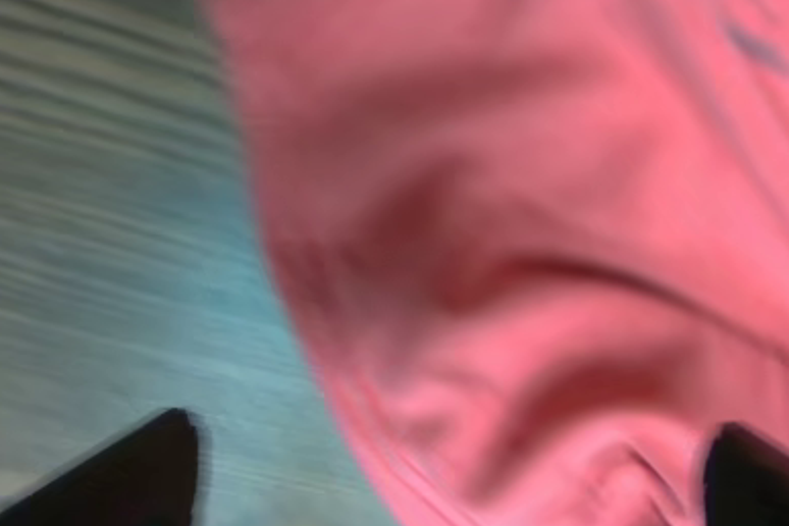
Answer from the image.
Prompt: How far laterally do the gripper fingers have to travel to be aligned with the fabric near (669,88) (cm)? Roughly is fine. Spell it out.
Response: Right five centimetres

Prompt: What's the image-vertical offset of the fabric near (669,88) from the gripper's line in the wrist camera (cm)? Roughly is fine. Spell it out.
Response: Up three centimetres

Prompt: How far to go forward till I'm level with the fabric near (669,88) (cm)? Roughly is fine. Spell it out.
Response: Nine centimetres

